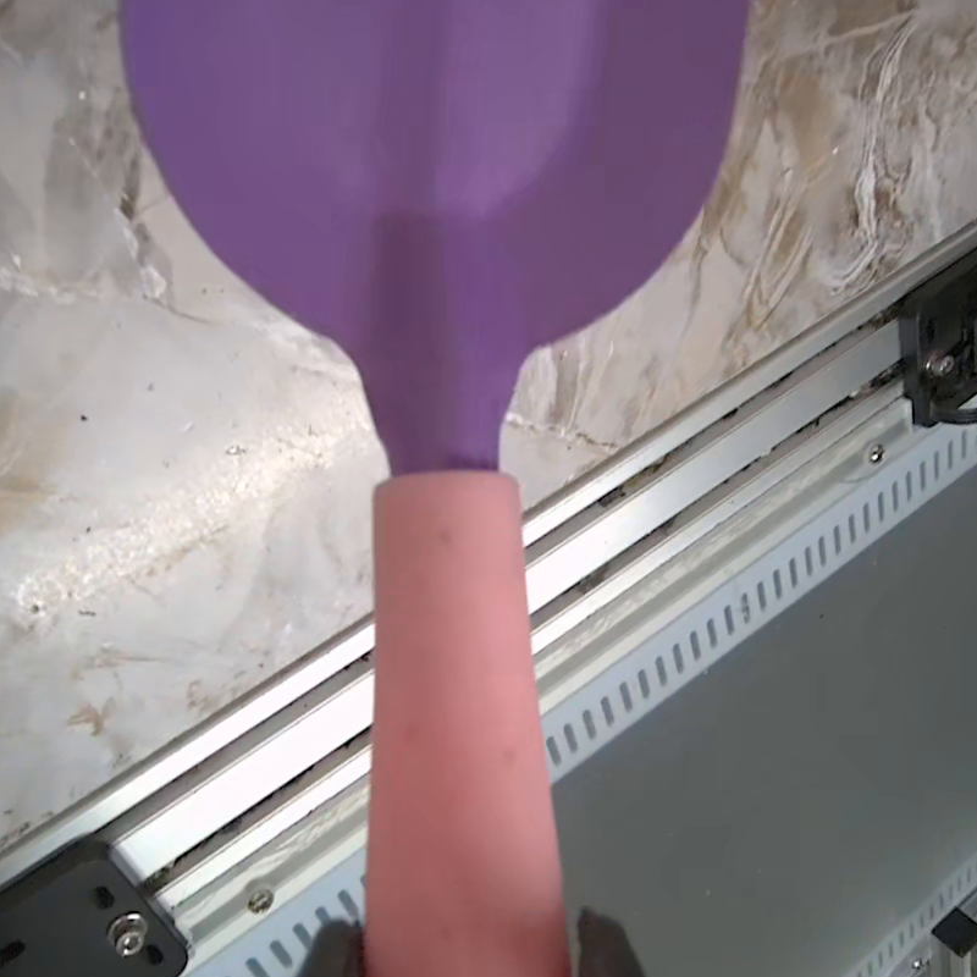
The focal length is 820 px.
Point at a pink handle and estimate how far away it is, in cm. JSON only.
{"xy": [467, 917], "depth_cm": 7.5}
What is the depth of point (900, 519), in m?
0.457
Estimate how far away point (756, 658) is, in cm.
43.5
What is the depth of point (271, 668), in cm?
30.6
